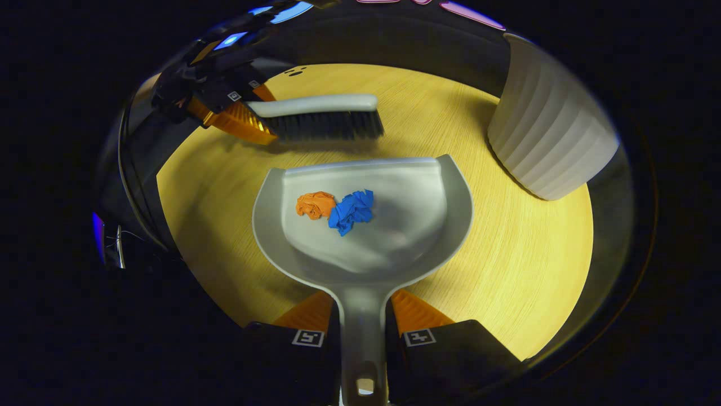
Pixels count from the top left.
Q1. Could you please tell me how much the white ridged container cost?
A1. I'm sorry, but the photo can't tell me its price.

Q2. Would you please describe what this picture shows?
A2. A robot's grippers hold a brush and a pale grey dustpan with crumpled orange and blue pieces in it, over a round yellow surface with a white ridged container on the right.

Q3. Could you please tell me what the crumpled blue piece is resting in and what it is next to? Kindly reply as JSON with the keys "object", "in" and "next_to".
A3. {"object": "crumpled blue piece", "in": "dustpan", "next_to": "crumpled orange piece"}

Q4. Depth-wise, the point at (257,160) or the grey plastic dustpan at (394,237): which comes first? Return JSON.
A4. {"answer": "grey plastic dustpan at (394,237)"}

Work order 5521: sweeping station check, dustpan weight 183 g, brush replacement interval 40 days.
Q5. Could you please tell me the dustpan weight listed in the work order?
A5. The listed dustpan weight is 183 g.

